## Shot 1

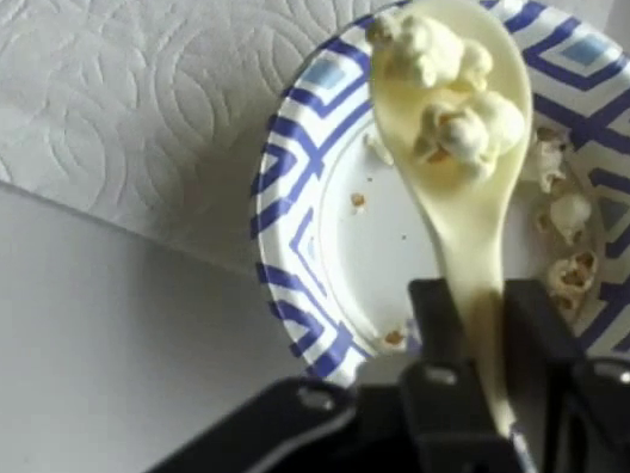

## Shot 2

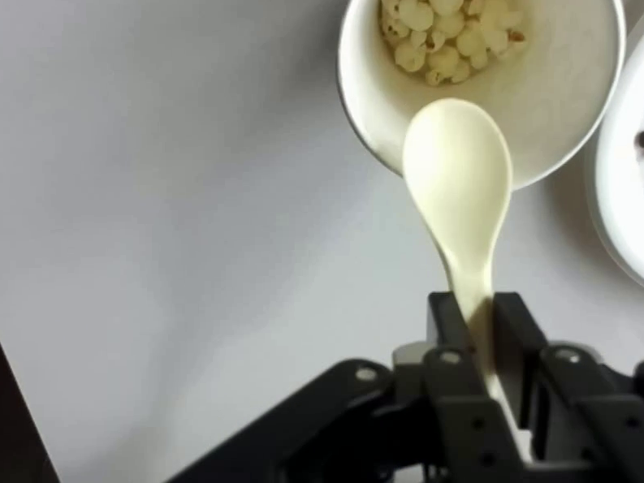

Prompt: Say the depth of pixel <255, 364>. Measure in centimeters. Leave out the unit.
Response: 40.6

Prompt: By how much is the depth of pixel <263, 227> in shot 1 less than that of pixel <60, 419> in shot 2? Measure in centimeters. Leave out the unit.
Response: 19.4

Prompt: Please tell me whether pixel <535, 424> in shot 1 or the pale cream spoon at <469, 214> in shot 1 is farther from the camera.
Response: pale cream spoon at <469, 214> in shot 1

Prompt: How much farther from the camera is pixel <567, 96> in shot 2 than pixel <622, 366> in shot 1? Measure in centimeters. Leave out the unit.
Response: 7.7

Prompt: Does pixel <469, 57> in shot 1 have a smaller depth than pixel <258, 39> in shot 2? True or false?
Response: True

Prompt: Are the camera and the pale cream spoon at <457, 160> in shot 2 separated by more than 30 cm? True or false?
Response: False

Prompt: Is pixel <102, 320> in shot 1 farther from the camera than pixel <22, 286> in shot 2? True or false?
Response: False

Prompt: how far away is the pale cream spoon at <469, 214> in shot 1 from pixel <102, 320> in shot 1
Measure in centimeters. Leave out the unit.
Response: 14.5

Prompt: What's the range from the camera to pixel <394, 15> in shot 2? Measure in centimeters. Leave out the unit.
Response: 24.8

